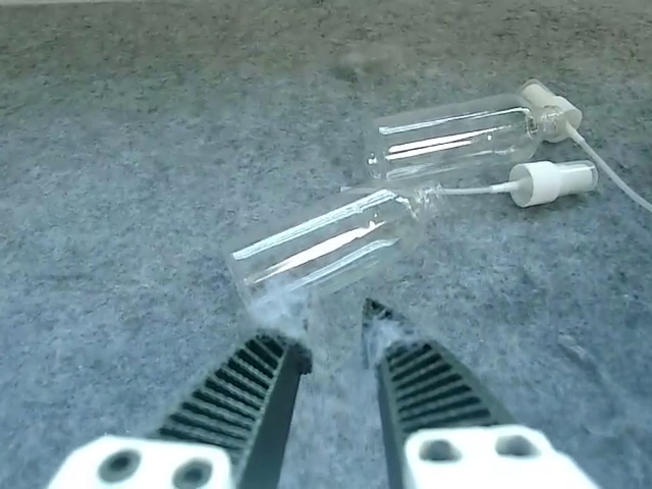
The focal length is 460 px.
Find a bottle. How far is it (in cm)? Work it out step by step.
Pixel: (409, 155)
Edge pixels: (366, 161), (577, 109)
Span in the image = √((577 - 366)² + (161 - 109)²) = 217 px
Real span ≈ 12.7 cm
Depth = focal length · real span / span in the image = 460 · 12.7 / 217 = 26.9 cm
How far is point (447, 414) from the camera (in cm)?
8.8
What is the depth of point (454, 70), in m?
0.335
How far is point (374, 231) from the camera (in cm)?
25.0
